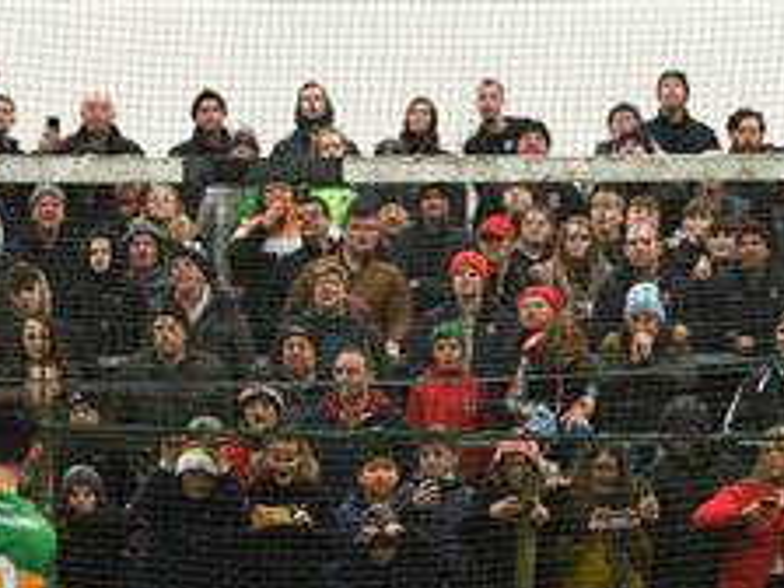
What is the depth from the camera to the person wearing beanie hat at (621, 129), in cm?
1839.1
